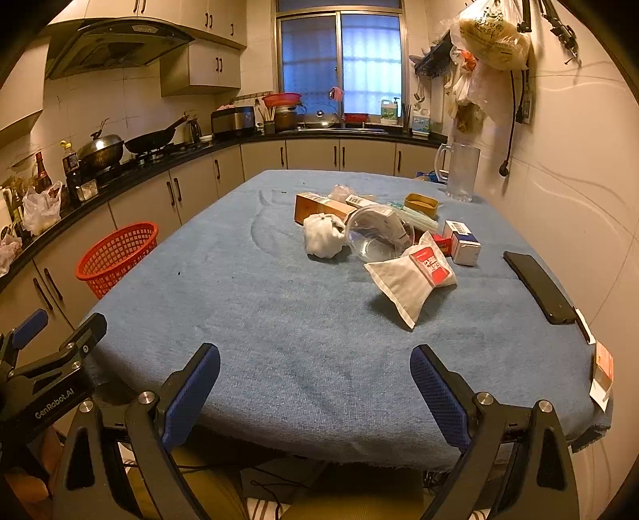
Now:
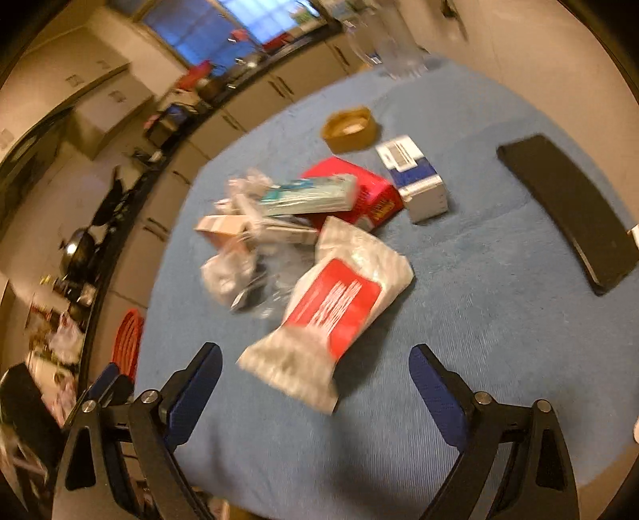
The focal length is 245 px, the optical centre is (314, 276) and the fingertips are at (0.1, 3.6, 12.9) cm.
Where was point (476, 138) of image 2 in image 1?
[494, 246]
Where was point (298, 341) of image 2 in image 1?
[416, 266]
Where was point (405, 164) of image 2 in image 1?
[462, 232]
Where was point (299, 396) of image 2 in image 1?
[396, 307]
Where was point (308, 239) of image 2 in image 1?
[399, 239]
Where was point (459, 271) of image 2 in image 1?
[479, 290]
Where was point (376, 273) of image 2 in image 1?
[446, 266]
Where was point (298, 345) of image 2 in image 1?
[416, 268]
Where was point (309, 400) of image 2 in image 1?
[400, 313]
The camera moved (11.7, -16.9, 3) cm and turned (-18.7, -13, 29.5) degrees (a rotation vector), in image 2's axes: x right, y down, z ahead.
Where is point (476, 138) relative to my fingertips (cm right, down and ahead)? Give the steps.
Match in image 1: (494, 246)
Lens distortion: too large to triangulate
Estimated depth ≈ 19.2 cm
Right of the camera ≈ 17.6 cm
Down from the camera ≈ -15.0 cm
Offset = (right, down, depth) - fingertips = (17.6, -15.0, 19.2) - (0.1, 3.6, 12.9) = (17.5, -18.6, 6.3) cm
Between the fingers? no
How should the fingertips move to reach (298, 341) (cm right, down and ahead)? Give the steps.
Match in image 1: (416, 266)
Lens distortion: small
Without the rotation = (416, 266) rotated by (18.7, 13, -29.5) degrees = (457, 97)
Disparity in y = 97 - 341 = -244 px
Pixels from centre = 97 - 276 = -179 px
Depth = (focal length × move down - pixels from centre × move ahead) / disparity = (245 × (-16.9) - (-179) × 3) / (-244) = (-4140.5 - (-537)) / (-244) = -3603.5 / (-244) = 14.8 cm
Right of the camera = (x - centre x) × depth / focal length = (298 - 314) × 14.8 / 245 = -1.0 cm
Down from the camera = (y - centre y) × depth / focal length = (341 - 276) × 14.8 / 245 = 3.9 cm
Offset = (right, down, depth) - fingertips = (-1.0, 3.9, 14.8) - (0.1, 3.6, 12.9) = (-1.1, 0.3, 1.9) cm
Between the fingers? no
